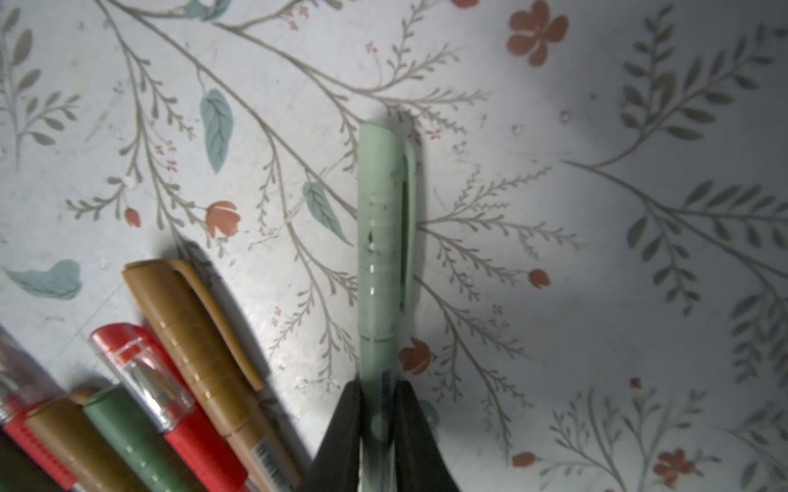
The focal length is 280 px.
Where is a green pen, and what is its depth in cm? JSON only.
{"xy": [398, 158], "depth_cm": 8.0}
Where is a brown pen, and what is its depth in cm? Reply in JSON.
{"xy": [179, 306], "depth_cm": 8.3}
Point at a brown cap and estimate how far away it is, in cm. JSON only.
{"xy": [58, 422], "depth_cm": 8.9}
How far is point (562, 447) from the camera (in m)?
0.10
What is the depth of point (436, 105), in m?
0.08
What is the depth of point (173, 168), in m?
0.09
